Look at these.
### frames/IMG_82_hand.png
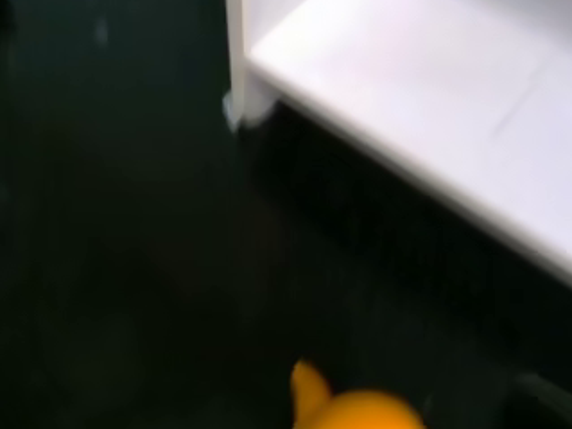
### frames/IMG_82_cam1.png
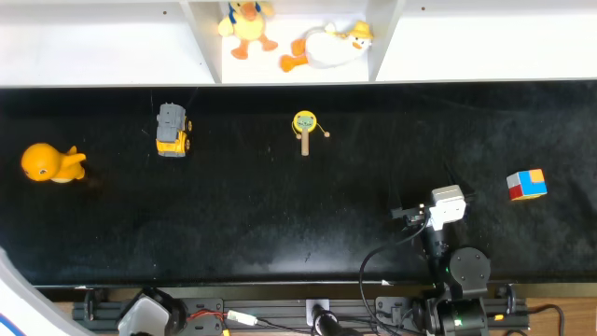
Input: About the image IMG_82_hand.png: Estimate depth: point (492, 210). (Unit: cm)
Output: 35.6
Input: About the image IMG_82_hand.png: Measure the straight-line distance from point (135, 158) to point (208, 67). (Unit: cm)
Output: 11.8
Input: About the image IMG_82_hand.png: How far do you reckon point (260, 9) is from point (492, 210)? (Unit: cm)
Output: 19.4
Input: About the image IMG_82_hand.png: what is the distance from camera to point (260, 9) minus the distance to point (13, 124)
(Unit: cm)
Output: -9.5
